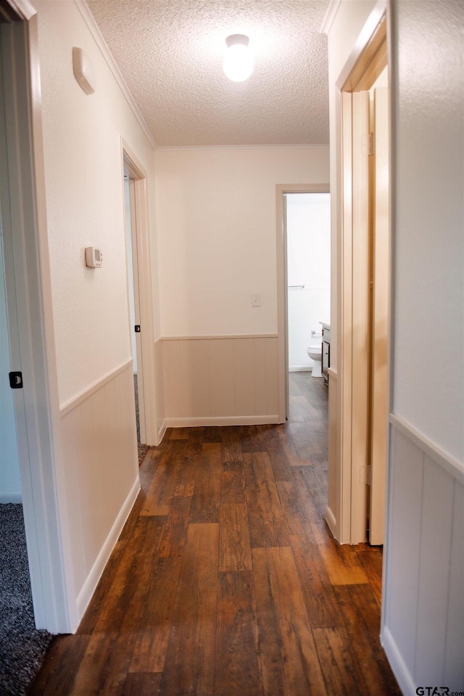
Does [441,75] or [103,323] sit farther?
[103,323]

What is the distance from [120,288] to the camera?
7.54 ft

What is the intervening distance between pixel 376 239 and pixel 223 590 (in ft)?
5.18

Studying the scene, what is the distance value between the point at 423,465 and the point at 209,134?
9.92ft

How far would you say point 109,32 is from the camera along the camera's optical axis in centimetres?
193

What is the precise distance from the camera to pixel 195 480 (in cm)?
270

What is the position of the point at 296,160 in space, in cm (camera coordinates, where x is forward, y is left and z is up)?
(357, -55, 160)

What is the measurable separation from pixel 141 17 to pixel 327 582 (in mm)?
2527

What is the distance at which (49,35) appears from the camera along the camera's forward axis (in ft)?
4.70

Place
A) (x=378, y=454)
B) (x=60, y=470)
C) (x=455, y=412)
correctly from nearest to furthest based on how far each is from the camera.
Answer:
(x=455, y=412)
(x=60, y=470)
(x=378, y=454)

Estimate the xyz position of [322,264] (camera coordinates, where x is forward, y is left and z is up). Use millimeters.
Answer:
(6070, -1320, 1204)

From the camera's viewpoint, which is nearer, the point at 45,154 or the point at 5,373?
the point at 45,154

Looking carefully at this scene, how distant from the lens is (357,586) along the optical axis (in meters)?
1.67

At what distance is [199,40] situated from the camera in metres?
2.03

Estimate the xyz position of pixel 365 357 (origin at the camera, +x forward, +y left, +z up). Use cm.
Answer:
(184, -59, -4)

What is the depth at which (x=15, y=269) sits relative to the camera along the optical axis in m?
1.31

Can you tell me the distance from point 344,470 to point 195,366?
2.07 m

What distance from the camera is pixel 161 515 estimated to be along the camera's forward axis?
2277 mm

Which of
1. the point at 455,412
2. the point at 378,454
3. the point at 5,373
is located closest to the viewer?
the point at 455,412

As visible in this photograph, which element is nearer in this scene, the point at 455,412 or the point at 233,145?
the point at 455,412

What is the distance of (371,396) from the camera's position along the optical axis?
1.89m

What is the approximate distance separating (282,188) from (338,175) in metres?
1.85

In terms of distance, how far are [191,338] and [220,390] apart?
542 mm
